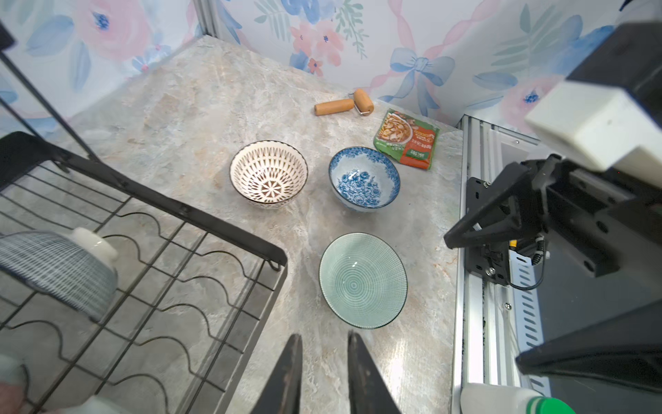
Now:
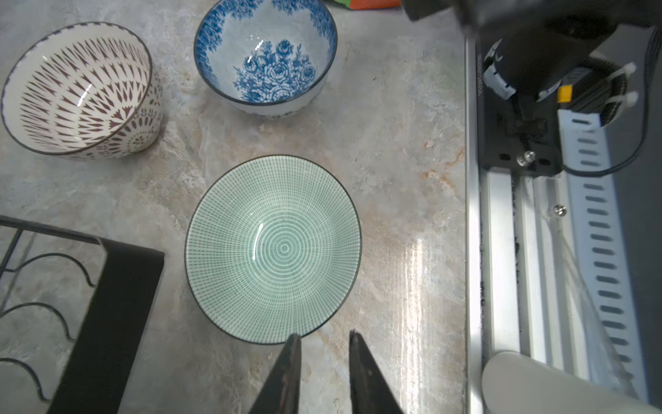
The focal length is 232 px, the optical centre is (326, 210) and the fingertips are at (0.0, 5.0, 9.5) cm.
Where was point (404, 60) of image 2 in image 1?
[426, 198]
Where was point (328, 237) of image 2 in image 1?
[381, 285]
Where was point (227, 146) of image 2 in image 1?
[323, 218]
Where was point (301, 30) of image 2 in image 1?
[377, 170]
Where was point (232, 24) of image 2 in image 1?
[344, 159]
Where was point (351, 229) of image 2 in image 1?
[400, 284]
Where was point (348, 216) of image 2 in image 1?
[398, 276]
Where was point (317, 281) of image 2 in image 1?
[373, 307]
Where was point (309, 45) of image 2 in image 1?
[380, 179]
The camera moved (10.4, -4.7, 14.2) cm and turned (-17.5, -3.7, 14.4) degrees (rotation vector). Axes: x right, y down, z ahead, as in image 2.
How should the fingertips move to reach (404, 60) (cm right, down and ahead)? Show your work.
Match in image 1: (426, 198)
Lens distortion: small
With the camera's turn undone = (426, 198) rotated by (17.5, 3.7, -14.4) degrees = (437, 92)
Disparity in x = 437 − 404 = 33 px
Pixels from centre = 437 − 326 = 111 px
Depth = (focal length × move right − pixels from centre × move ahead) ÷ disparity = (232 × 10.4 − 111 × 14.2) ÷ 33 = (2412.8 − 1576.2) ÷ 33 = 836.6 ÷ 33 = 25.4 cm
Right of the camera ≈ 8.6 cm
Down from the camera ≈ -15.4 cm
From the fingertips = (right, down, depth) − fingertips = (8.6, -15.4, 25.4) − (0.0, 5.0, 9.5) = (8.6, -20.4, 15.9) cm
Between the fingers? no
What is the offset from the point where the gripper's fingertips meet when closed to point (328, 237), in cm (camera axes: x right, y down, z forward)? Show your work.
Match in image 1: (381, 285)
Lens distortion: small
With the camera's turn undone = (381, 285) rotated by (17.5, 3.7, -14.4) degrees = (402, 196)
Disparity in x = 402 − 328 = 74 px
Pixels from centre = 402 − 326 = 76 px
Depth = (focal length × move right − pixels from centre × move ahead) ÷ disparity = (232 × 10.4 − 76 × 14.2) ÷ 74 = (2412.8 − 1079.2) ÷ 74 = 1333.6 ÷ 74 = 18.0 cm
Right of the camera = (x − centre x) × depth ÷ focal length = (328 − 326) × 18.0 ÷ 232 = 0.2 cm
Down from the camera = (y − centre y) × depth ÷ focal length = (237 − 210) × 18.0 ÷ 232 = 2.1 cm
From the fingertips = (right, down, depth) − fingertips = (0.2, 2.1, 18.0) − (0.0, 5.0, 9.5) = (0.2, -2.9, 8.5) cm
Between the fingers? no
